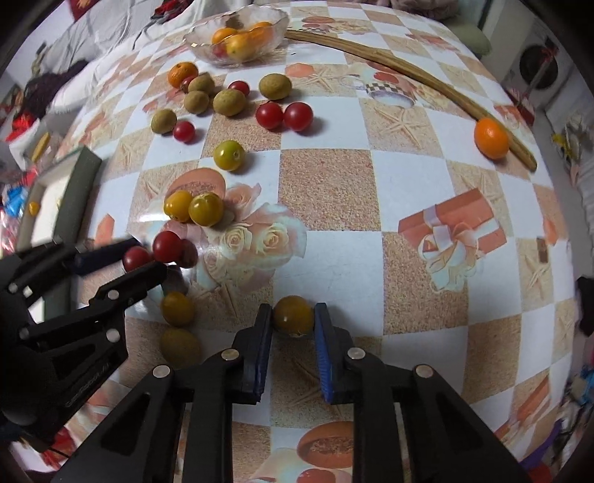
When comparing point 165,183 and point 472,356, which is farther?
point 165,183

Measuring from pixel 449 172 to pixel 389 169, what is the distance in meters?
0.05

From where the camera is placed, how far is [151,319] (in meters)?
0.14

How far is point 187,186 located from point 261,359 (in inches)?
5.47

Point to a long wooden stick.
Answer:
(411,70)

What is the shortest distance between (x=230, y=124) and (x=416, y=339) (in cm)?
21.3

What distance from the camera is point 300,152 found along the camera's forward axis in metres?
0.15

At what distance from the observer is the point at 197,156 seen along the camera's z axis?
0.533 ft

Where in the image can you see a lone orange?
[490,138]

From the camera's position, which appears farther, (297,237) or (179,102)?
(179,102)

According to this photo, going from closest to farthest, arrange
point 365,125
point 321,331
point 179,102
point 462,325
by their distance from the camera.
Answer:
point 321,331 < point 462,325 < point 365,125 < point 179,102

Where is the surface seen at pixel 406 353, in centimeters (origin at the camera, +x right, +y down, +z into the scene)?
(7.0, 6.1, 11.7)

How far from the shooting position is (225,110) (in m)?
0.16

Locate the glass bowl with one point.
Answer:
[237,37]

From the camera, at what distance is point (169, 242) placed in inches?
5.14

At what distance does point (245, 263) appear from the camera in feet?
0.46

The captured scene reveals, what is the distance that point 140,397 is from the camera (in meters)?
0.05

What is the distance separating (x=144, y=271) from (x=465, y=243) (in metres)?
0.21

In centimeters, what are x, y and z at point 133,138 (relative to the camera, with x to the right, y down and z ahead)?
(-17.5, -12.7, 18.3)

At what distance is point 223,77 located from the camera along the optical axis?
188 mm

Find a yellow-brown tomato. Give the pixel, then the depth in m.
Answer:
(293, 314), 0.109 m
